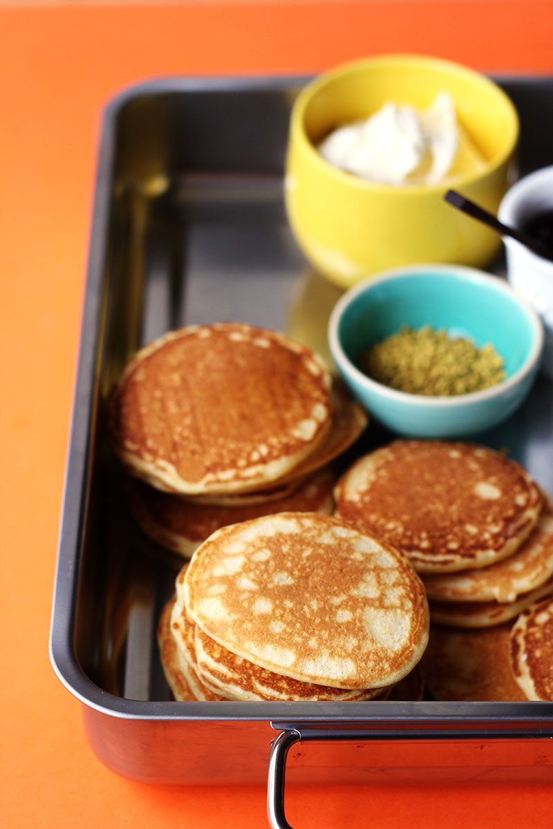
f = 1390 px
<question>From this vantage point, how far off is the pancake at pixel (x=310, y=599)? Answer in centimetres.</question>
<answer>Approximately 48.3 cm.</answer>
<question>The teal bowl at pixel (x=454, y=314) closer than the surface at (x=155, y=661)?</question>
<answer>No.</answer>
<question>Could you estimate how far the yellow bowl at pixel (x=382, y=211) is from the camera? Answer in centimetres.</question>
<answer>Approximately 59.8 cm.</answer>
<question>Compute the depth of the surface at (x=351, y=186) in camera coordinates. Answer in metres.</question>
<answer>Approximately 0.595 m.</answer>
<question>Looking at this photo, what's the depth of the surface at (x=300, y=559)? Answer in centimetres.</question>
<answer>Approximately 49.4 cm.</answer>
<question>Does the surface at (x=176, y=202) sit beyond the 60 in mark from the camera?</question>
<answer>No.</answer>
